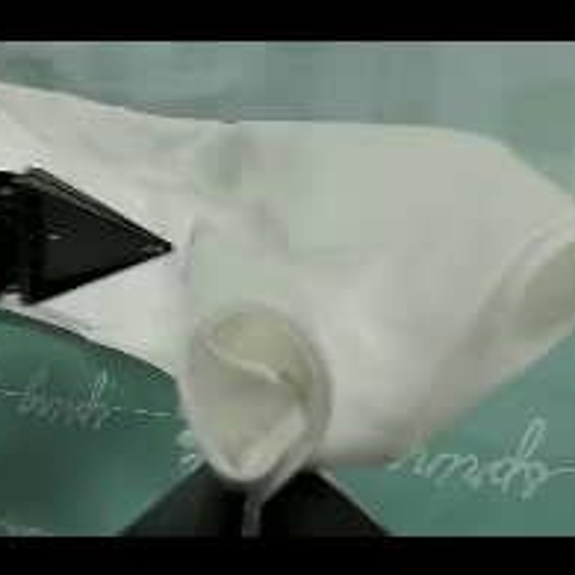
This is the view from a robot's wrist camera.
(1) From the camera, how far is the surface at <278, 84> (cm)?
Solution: 46.4 centimetres.
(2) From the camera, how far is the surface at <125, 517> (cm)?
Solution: 45.4 centimetres.
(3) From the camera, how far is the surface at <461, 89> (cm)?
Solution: 41.1 centimetres.
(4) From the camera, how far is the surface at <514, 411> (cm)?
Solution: 38.3 centimetres.
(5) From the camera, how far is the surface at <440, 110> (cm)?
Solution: 41.4 centimetres.
